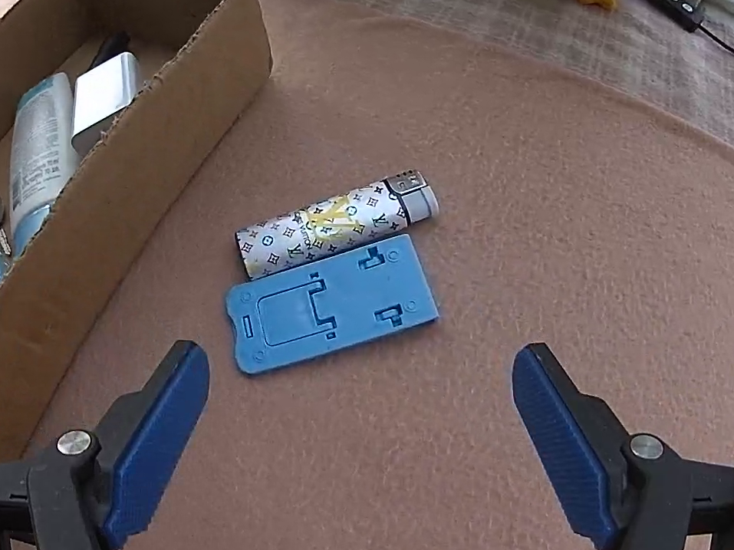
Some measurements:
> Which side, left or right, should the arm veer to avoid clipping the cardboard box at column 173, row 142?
right
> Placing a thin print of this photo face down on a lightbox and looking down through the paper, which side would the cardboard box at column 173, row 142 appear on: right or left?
right
